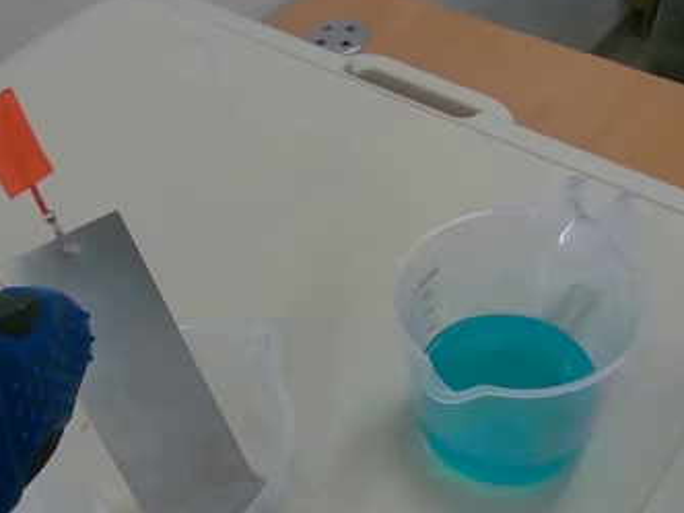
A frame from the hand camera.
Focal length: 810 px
1. Which is farther away in this picture, the surface at column 318, row 340 or the surface at column 87, row 211?
The surface at column 87, row 211.
2. Which is farther away in this picture, the surface at column 509, row 122 or the surface at column 163, row 394?
The surface at column 509, row 122.
3. Which is farther away in this picture, the surface at column 656, row 157 or the surface at column 272, row 209?
The surface at column 656, row 157.
4. How far is the surface at column 318, row 340 to the surface at column 272, row 209? Roughly is fine.
10cm.
